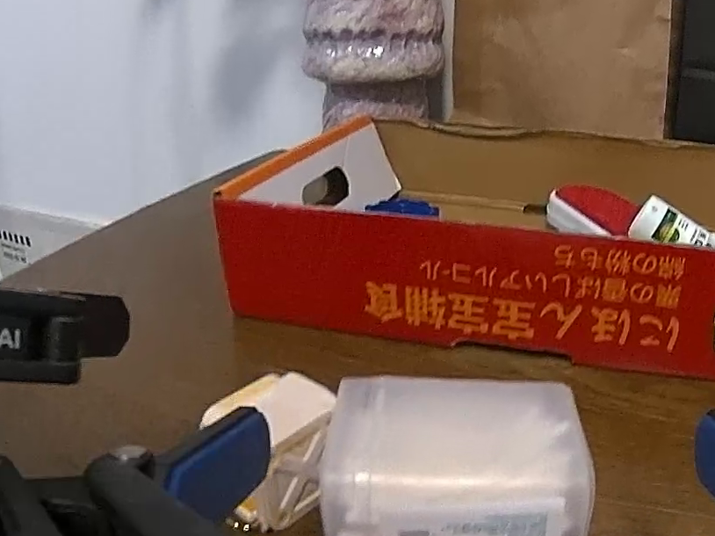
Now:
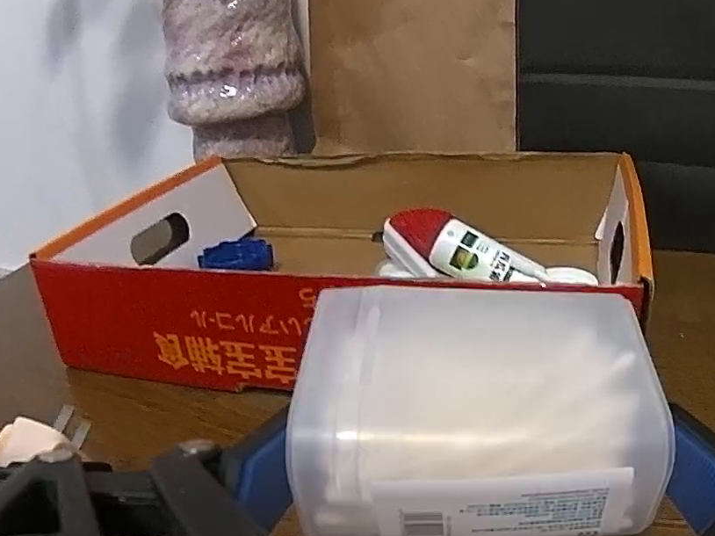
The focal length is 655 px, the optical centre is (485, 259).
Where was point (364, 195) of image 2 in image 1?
[520, 168]
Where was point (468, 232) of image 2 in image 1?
[668, 209]
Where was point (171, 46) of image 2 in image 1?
[317, 1]
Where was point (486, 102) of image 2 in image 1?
[638, 91]
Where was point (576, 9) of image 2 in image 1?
out of view
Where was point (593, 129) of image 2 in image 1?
out of view
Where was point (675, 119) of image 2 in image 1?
out of view
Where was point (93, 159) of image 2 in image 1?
[188, 112]
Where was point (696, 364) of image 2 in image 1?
out of view
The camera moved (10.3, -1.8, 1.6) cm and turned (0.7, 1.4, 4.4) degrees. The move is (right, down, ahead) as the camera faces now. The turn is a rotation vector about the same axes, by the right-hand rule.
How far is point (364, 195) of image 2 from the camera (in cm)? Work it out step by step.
Same point in image 1: (520, 168)
Lens distortion: small
With the camera's turn undone = (520, 168) rotated by (-0.7, -1.4, -4.4) degrees = (497, 174)
Parallax in x = 497 - 364 = 133 px
Pixels from centre = 497 - 485 = 12 px
Depth = (focal length * move right - pixels from centre * move ahead) / parallax = (655 * 10.3 - 12 * 1.6) / 133 = (6746.5 - 19.2) / 133 = 6727.3 / 133 = 50.6 cm
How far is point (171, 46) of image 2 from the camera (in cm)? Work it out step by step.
Same point in image 1: (317, 1)
Lens distortion: too large to triangulate
Estimated depth ~ 51.4 cm
